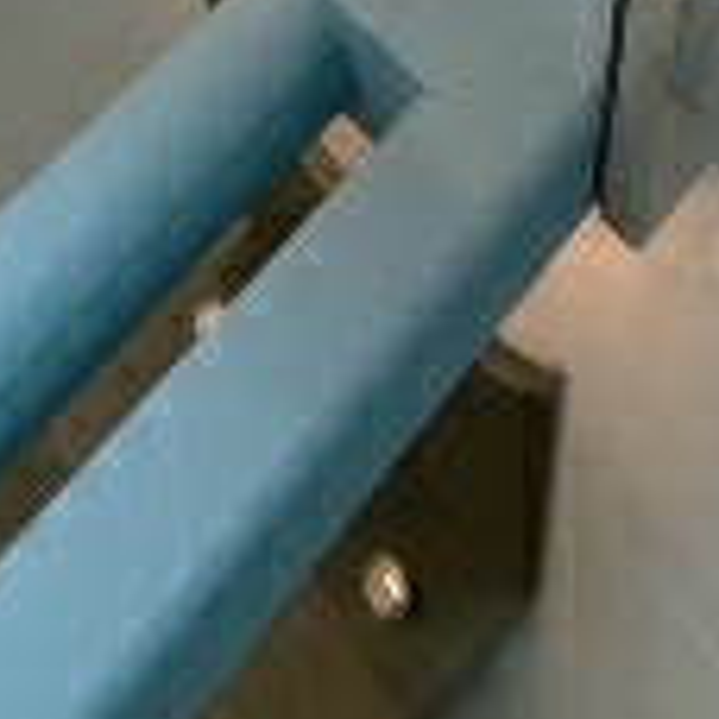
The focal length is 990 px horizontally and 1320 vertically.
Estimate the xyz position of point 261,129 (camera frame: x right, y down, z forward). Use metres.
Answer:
(-0.014, -0.025, 0.143)

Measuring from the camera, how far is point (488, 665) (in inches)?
9.61

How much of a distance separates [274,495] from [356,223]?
28 mm

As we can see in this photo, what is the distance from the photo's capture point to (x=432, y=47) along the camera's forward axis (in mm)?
136

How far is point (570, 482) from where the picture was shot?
26.3 cm

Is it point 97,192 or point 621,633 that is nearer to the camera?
point 97,192

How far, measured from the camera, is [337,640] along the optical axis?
24.3cm

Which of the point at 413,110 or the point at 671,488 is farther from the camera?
the point at 671,488

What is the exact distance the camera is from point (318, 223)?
12.9 cm

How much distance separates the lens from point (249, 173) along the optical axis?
0.144 meters

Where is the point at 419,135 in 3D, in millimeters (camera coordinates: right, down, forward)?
(8, -23, 131)

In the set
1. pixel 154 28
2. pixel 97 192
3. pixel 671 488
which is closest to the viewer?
pixel 97 192

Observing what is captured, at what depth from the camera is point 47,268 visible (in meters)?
0.134

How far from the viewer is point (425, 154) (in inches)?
5.09

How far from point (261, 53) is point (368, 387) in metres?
0.045

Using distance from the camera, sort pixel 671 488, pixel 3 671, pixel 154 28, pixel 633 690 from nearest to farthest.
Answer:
pixel 3 671 < pixel 633 690 < pixel 671 488 < pixel 154 28

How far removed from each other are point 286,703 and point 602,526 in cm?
8.6

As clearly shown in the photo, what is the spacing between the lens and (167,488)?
0.118 metres

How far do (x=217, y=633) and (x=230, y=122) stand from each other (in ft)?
0.177

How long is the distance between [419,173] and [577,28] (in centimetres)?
2.8

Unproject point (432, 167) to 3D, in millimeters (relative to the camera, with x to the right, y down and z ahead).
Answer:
(10, -19, 128)

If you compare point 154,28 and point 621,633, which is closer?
point 621,633

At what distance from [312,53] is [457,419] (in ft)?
0.320
